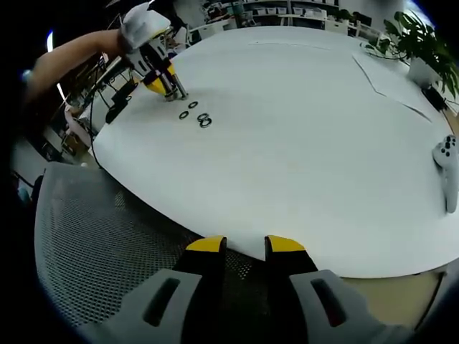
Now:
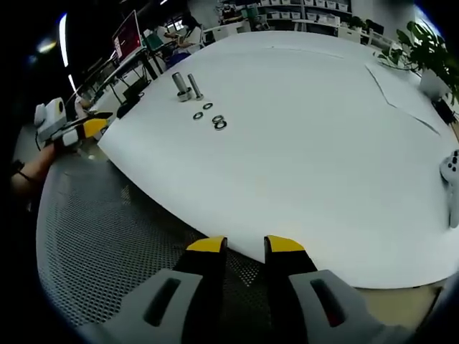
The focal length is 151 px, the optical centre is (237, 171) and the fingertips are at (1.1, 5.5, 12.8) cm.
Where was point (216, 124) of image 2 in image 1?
[201, 122]
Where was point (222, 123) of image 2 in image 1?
[207, 120]
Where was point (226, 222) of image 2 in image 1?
[221, 222]
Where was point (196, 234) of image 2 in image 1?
[193, 235]
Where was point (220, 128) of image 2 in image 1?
[205, 125]
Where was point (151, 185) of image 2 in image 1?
[143, 189]
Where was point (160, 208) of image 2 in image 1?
[154, 212]
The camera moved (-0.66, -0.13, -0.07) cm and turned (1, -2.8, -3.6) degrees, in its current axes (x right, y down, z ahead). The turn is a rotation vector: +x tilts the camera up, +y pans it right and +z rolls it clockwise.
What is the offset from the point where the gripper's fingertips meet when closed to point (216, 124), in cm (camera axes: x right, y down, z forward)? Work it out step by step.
In image 1: (201, 122)
Lens distortion: small
With the camera's turn undone = (201, 122) rotated by (-1, 2.8, 3.6) degrees = (212, 123)
Shift in x = 212 - 216 = -4 px, too small to triangulate
Depth ≈ 22.2 cm
Right of the camera ≈ -3.3 cm
Down from the camera ≈ -7.2 cm
Offset = (right, down, depth) - fingertips = (-3.3, -7.2, 22.2) - (1.1, 5.5, 12.8) = (-4.4, -12.7, 9.4) cm
Between the fingers? no
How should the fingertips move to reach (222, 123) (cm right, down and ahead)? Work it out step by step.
In image 1: (207, 120)
Lens distortion: small
With the camera's turn undone = (207, 120) rotated by (-1, 2.8, 3.6) degrees = (218, 122)
Shift in x = 218 - 222 = -4 px, too small to triangulate
Depth ≈ 21.9 cm
Right of the camera ≈ -2.3 cm
Down from the camera ≈ -7.1 cm
Offset = (right, down, depth) - fingertips = (-2.3, -7.1, 21.9) - (1.1, 5.5, 12.8) = (-3.4, -12.6, 9.1) cm
Between the fingers? no
